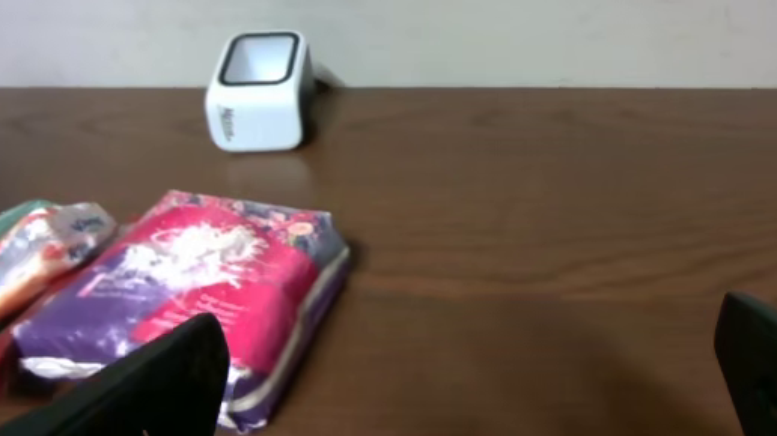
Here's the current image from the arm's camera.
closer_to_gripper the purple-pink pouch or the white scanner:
the purple-pink pouch
